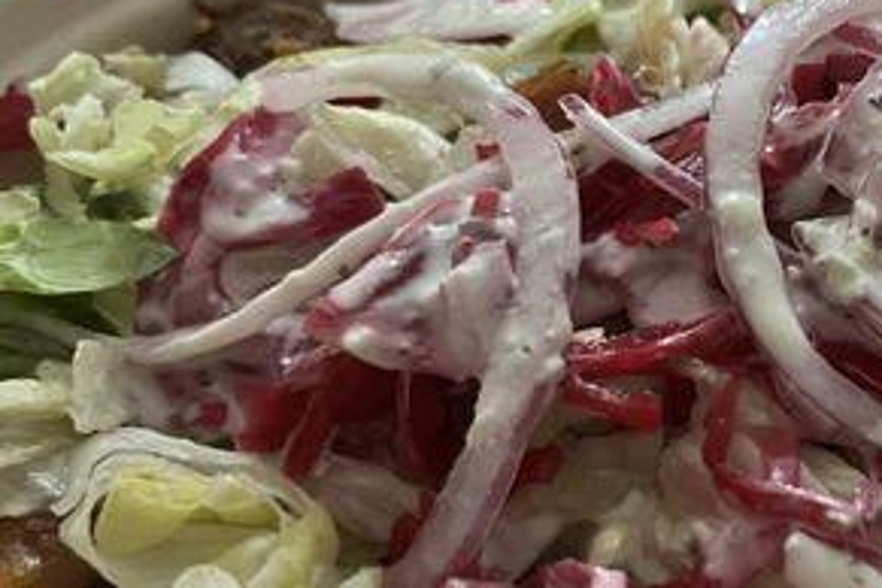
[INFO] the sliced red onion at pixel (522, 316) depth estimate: 32.2 cm.
